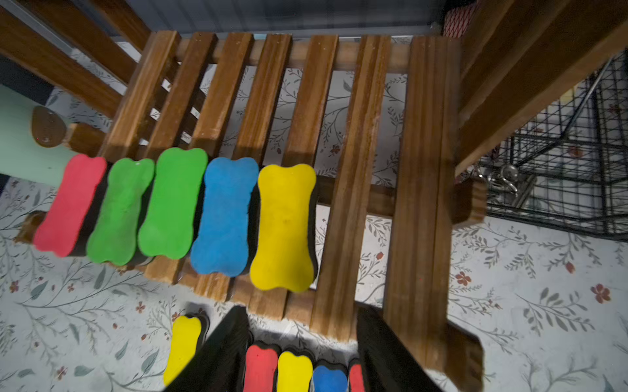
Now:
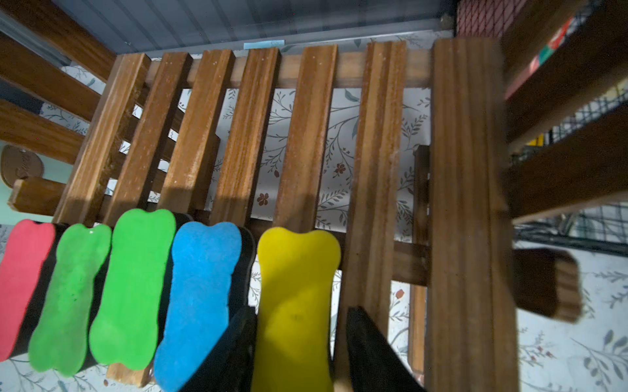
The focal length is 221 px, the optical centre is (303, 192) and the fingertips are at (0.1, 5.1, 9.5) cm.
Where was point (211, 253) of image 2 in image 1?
[235, 178]
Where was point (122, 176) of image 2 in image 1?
[156, 129]
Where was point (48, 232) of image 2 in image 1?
[100, 164]
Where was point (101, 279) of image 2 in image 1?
[147, 197]
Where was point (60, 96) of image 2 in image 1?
[107, 59]
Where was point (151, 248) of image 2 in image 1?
[187, 175]
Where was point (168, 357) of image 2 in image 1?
[201, 249]
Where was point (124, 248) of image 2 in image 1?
[165, 175]
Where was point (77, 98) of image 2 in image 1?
[119, 62]
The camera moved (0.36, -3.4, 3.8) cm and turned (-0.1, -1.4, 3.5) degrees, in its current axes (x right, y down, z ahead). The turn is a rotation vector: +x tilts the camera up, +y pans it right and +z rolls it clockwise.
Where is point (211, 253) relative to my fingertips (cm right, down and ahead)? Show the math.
Same point in image 1: (235, 178)
Lens distortion: small
Without the rotation = (235, 178) rotated by (0.1, 1.4, -3.5) degrees = (240, 182)
Disparity in y = 182 - 253 = -71 px
Pixels from centre = 182 - 192 = -10 px
Depth = (focal length * move down - pixels from centre * move ahead) / disparity = (221 * (-3.4) - (-10) * 3.8) / (-71) = (-751.4 - (-38)) / (-71) = -713.4 / (-71) = 10.0 cm
Right of the camera ≈ -4.2 cm
Down from the camera ≈ 2.6 cm
From the fingertips = (right, down, depth) - fingertips = (-4.2, 2.6, 10.0) - (0.1, 5.1, 9.5) = (-4.3, -2.5, 0.5) cm
If I closed now, would that point be between the fingertips? no
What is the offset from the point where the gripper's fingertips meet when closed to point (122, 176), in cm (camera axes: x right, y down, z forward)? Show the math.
Same point in image 1: (156, 129)
Lens distortion: small
Without the rotation = (156, 129) rotated by (0.1, 1.4, -3.5) degrees = (160, 138)
Disparity in x = 160 - 122 = 38 px
Pixels from centre = 160 - 303 = -143 px
Depth = (focal length * move right - pixels from centre * move ahead) / disparity = (221 * 0.36 - (-143) * 3.8) / 38 = (79.56 - (-543.4)) / 38 = 622.96 / 38 = 16.4 cm
Right of the camera = (x - centre x) * depth / focal length = (122 - 303) * 16.4 / 221 = -13.4 cm
Down from the camera = (y - centre y) * depth / focal length = (176 - 192) * 16.4 / 221 = -1.2 cm
From the fingertips = (right, down, depth) - fingertips = (-13.4, -1.2, 16.4) - (0.1, 5.1, 9.5) = (-13.5, -6.3, 6.9) cm
If I closed now, would that point be between the fingertips? no
